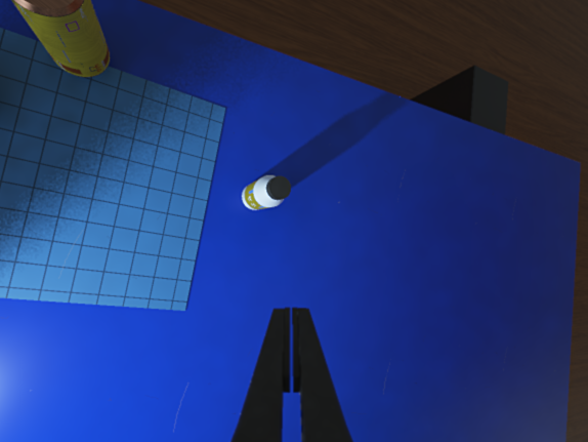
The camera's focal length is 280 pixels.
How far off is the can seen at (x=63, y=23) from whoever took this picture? 26.8 cm
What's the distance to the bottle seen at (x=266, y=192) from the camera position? 35.7 cm
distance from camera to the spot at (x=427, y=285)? 61.7 cm
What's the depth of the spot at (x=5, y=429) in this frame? 32.2 cm
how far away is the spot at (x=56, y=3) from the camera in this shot 25.6 cm
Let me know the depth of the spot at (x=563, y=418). 84.2 cm
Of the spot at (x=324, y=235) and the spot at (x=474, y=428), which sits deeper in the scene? the spot at (x=474, y=428)
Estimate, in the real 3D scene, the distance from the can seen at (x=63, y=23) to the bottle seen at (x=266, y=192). 26.1 cm
